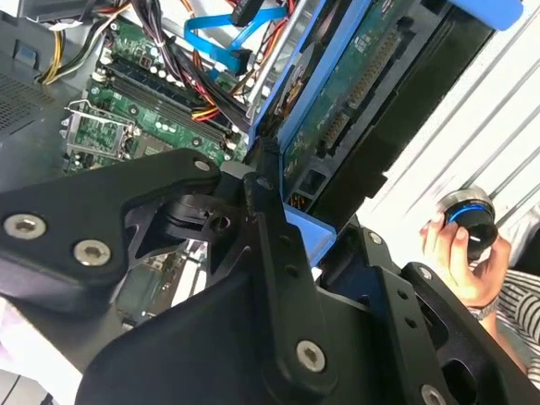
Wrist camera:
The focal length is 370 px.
**Can you estimate how far the cage seen at x=327, y=71 is from pixel x=262, y=245? Tell me briefly.**
71 mm or so.

**Pixel x=318, y=135 nearer to the lens than pixel x=54, y=117? Reply YES or NO.**
YES

**Check if pixel x=262, y=245 is closer to camera than the cage seen at x=327, y=71. Reply YES or NO.**
YES

**Identify the one closer to the camera: pixel x=445, y=319 or pixel x=286, y=368. Tell me briefly.**
pixel x=286, y=368

**Let me know whether pixel x=255, y=197 is farther from the camera than 70 mm. Reply YES or NO.**
YES

